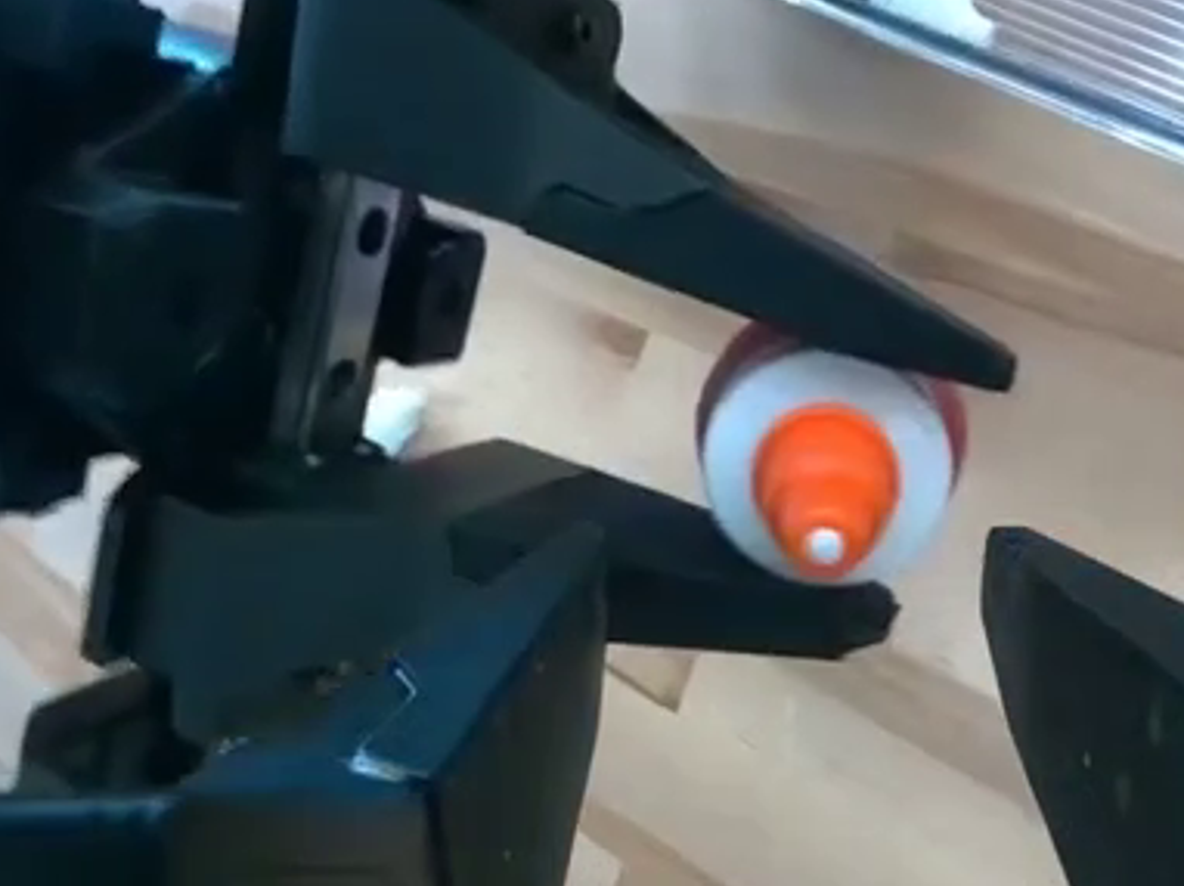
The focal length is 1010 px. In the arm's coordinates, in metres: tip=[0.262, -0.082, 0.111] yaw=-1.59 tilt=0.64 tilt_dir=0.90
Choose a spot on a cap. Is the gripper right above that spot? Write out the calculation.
Cap: pixel (826, 478)
Going straight down, the gripper lands at: (817, 583)
Gap right in the picture ≈ 0.003 m
Gap up in the picture ≈ 0.012 m
Picture right, in the arm's axes = (cos(yaw), sin(yaw)) = (cos(-1.59), sin(-1.59)) = (-0.019, -1.000)
Picture up, in the arm's axes = (-sin(yaw), cos(yaw)) = (1.000, -0.019)
Move = gap right × picture right + gap up × picture up = 0.003 × (-0.019, -1.000) + 0.012 × (1.000, -0.019) = (0.012, -0.003) m
Target = tip + move = (0.262, -0.082) + (0.012, -0.003) = (0.274, -0.085) m
Distance to move = √(0.012² + (-0.003)²) = 0.012 m
Lined up (within 0.02 m)? 0.012 < 0.02, so yes
